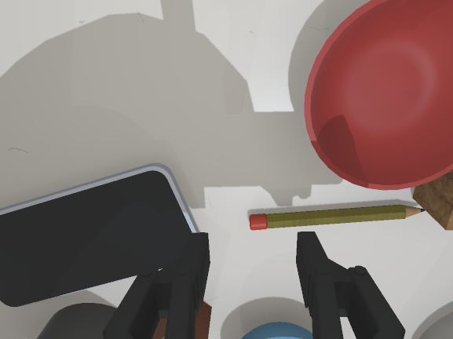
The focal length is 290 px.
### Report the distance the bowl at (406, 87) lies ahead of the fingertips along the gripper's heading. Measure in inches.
1.3 in.

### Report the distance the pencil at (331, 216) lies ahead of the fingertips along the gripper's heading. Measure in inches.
1.2 in.

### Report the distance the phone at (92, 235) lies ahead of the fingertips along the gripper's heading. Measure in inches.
1.1 in.

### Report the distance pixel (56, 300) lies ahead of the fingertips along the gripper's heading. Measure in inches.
1.5 in.

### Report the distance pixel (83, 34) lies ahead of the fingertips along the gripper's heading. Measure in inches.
1.3 in.

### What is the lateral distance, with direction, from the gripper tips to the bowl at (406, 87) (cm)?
Right 8.3 cm.

